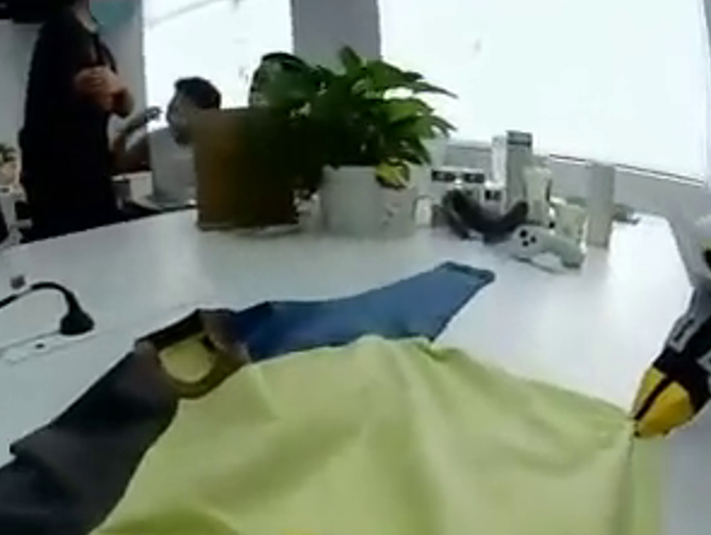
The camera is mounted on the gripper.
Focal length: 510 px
What is the distance between the camera and point x=215, y=179 (millimeters)?
Answer: Close to 993 mm.
I need the actual distance from point x=155, y=244 to point x=280, y=425, not the on-screen one. (in millimeters)
Answer: They're about 656 mm apart.
Of point x=280, y=425 and point x=545, y=396, which lies nearer to the camera?
Answer: Point x=280, y=425.
Looking at this photo, what's the depth of point x=155, y=244 (millimeters)?
Answer: Around 869 mm.
